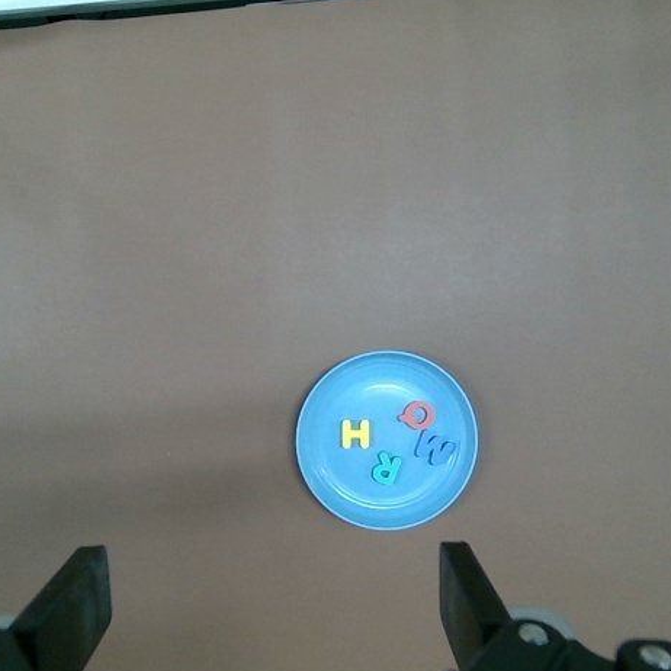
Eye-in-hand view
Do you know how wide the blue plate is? 19.9 centimetres
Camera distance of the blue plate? 62.8 centimetres
